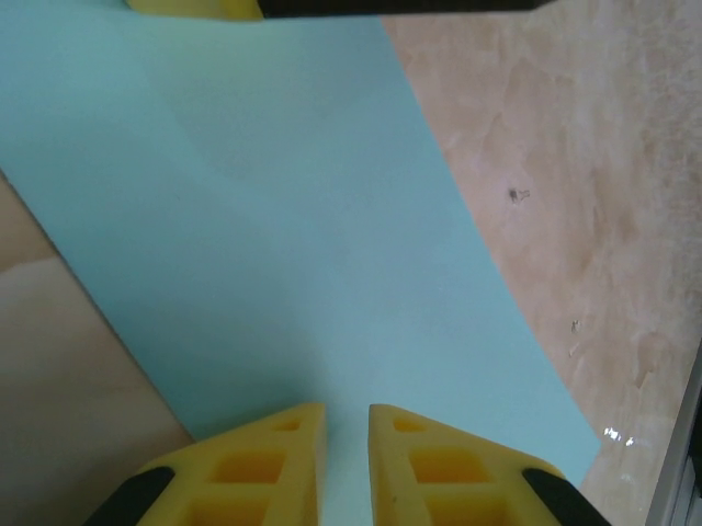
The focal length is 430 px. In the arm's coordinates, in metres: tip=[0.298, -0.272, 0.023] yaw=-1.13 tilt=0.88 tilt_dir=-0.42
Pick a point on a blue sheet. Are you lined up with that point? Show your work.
Blue sheet: pixel (239, 183)
Going straight down, the gripper lands at: (321, 415)
Offset right in the picture ≈ -0.023 m
Offset up in the picture ≈ 0.050 m
Picture right, in the arm's axes = (cos(yaw), sin(yaw)) = (cos(-1.13), sin(-1.13)) = (0.427, -0.904)
Picture up, in the arm's axes = (-sin(yaw), cos(yaw)) = (0.904, 0.427)
Move = offset right × picture right + offset up × picture up = -0.023 × (0.427, -0.904) + 0.050 × (0.904, 0.427) = (0.035, 0.042) m
Goal = tip + move = (0.298, -0.272) + (0.035, 0.042) = (0.333, -0.230) m
Distance to move = √(0.035² + 0.042²) = 0.055 m
Lined up (within 0.02 m)? 0.055 ≥ 0.02, so no
